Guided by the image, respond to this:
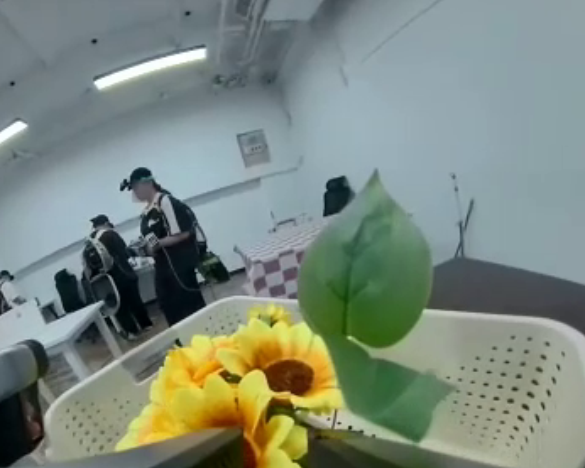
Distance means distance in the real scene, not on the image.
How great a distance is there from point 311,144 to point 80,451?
3.877 meters

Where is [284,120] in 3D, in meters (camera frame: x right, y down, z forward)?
(-0.110, -1.852, 4.190)

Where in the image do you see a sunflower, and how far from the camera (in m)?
[259, 384], 0.097 m

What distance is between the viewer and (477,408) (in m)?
0.137

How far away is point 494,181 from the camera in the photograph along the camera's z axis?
145.2cm

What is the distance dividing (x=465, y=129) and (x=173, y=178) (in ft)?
12.015

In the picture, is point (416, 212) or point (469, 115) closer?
point (469, 115)

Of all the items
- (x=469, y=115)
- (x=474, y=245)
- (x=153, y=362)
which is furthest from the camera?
(x=474, y=245)

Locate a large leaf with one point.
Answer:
[367, 272]

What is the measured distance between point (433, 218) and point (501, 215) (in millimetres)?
617

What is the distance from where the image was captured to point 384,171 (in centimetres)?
247.6

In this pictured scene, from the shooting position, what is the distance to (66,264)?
10.958ft

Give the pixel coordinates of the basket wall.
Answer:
(528,367)

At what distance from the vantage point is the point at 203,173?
3887mm

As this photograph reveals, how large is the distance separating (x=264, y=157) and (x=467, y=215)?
123.73 inches

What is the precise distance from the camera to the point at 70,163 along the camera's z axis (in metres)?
3.243

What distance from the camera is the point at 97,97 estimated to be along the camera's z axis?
2.890 meters

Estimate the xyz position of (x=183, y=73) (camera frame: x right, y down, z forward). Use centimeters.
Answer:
(-143.3, -228.5, 325.7)

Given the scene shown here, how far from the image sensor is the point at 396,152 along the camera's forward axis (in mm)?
2262

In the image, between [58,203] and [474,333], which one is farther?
[58,203]
